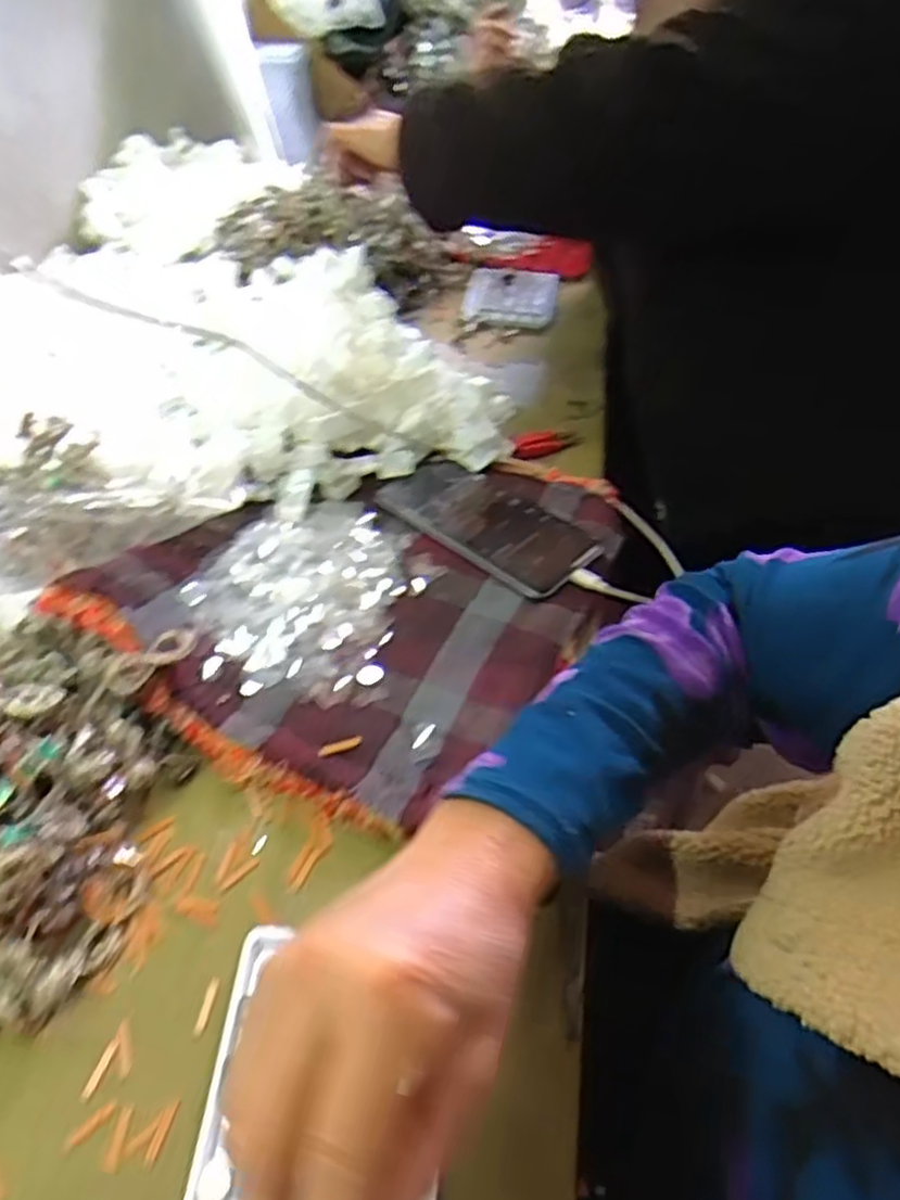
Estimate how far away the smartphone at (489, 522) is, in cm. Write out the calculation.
Edges: (393, 480), (565, 585)
Physical size across the line of sight ≈ 14.6 cm
Size in pixels = √((565 - 393)² + (585 - 480)²) = 202 px
Focal length ≈ 800 px
Distance from the camera = focal length × physical size / size in pixels = 800 × 14.6 / 202 = 57.8 cm
